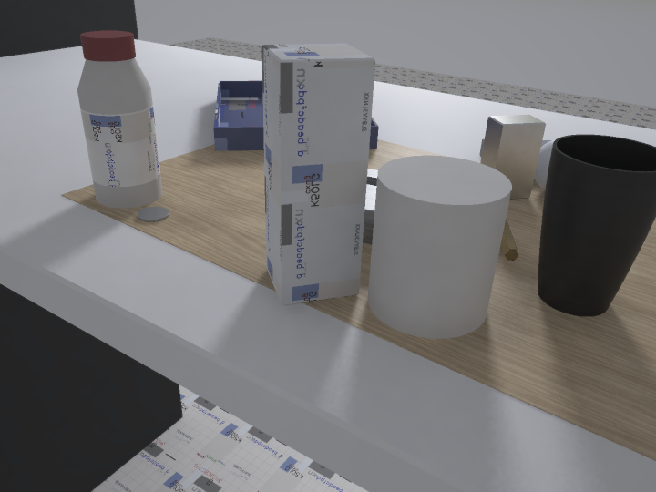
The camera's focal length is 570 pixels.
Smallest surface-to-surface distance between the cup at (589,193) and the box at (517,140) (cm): 9.7
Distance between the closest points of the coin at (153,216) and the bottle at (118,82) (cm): 0.8
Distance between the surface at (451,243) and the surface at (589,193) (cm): 6.6
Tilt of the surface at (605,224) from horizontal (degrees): 84
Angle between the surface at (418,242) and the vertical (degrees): 0
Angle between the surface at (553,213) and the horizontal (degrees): 85
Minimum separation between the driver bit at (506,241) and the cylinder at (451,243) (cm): 4.0
